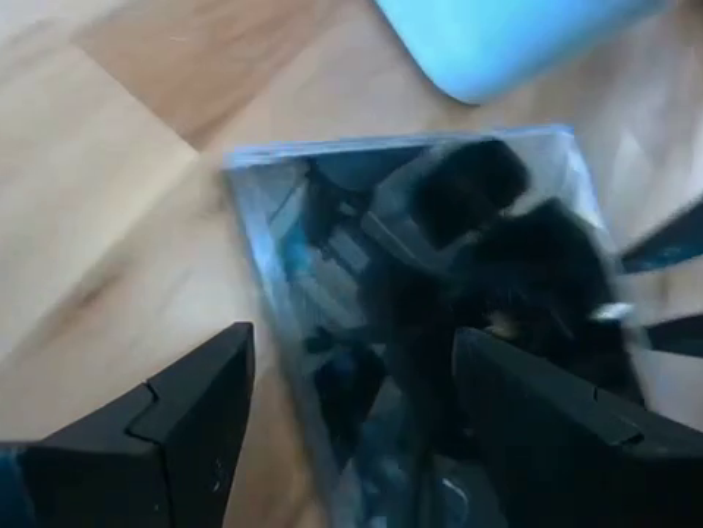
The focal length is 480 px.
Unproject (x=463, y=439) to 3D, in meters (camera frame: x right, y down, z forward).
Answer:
(0.034, 0.053, 0.146)

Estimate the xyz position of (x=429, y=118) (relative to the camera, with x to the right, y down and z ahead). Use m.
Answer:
(0.030, -0.056, 0.185)

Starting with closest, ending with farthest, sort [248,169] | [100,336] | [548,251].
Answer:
[100,336] → [248,169] → [548,251]

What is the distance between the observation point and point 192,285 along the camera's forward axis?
0.117 metres

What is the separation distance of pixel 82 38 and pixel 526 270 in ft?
0.534

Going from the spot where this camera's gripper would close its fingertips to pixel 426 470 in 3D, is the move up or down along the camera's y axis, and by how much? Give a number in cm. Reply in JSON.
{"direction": "down", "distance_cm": 3.9}

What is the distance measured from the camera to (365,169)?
0.155m

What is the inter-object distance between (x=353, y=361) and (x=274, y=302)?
28mm

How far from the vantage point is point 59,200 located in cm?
10.4

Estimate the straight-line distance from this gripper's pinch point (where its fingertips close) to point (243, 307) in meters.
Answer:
0.034

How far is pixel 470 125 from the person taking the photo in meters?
0.199

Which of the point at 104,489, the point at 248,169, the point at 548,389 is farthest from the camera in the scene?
the point at 248,169

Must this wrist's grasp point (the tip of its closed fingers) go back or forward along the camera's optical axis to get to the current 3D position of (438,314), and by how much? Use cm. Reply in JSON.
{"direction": "forward", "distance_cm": 4.5}

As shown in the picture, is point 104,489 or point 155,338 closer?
point 104,489

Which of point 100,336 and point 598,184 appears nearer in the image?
point 100,336

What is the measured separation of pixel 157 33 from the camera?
0.423 ft

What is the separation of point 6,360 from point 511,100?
0.216 meters

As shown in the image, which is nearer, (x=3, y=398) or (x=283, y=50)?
(x=3, y=398)

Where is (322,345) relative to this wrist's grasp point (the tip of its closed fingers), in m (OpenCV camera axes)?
(-0.011, 0.002, 0.020)

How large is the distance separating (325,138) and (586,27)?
0.291ft

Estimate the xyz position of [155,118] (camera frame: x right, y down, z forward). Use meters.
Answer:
(-0.052, -0.039, 0.122)

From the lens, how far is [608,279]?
208 millimetres

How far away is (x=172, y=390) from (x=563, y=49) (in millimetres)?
162

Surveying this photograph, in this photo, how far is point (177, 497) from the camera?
0.063 meters

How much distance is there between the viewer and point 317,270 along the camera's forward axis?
135 millimetres

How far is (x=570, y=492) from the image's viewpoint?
0.222ft

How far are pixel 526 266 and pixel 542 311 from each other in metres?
0.018
